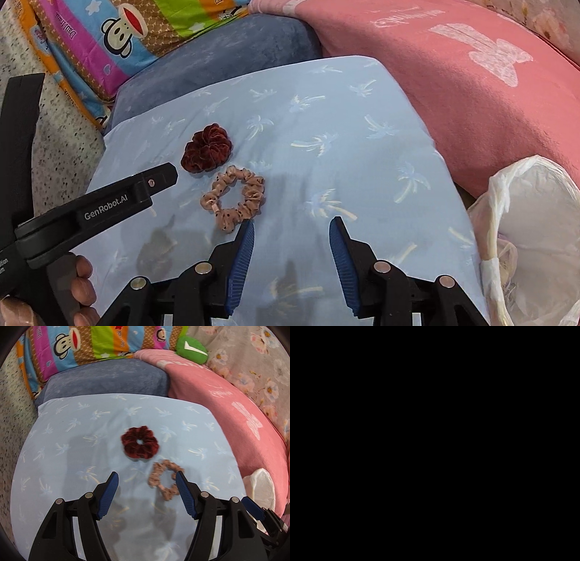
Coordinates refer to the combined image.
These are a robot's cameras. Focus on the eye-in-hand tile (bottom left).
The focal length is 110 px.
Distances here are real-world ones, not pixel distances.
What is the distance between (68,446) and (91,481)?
10.4 centimetres

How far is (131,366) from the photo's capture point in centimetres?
56.6

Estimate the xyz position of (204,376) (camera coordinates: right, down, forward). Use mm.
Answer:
(363, -426, 539)

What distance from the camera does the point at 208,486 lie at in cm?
20.8

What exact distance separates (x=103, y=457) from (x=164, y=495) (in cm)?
13.8

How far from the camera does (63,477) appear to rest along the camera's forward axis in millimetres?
170

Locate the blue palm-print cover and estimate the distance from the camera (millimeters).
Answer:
[73, 452], 203 millimeters

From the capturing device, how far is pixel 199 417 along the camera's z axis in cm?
33.9

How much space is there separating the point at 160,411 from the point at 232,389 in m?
0.699

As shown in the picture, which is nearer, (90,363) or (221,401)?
(221,401)

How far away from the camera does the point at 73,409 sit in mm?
280

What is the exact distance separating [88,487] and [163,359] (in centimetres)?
80.3

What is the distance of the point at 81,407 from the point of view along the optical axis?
0.286 meters

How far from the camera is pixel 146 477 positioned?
0.202 metres

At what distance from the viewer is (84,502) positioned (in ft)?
0.207

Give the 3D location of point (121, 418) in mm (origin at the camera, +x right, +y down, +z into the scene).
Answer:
(-69, -67, 277)

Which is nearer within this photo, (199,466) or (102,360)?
(199,466)
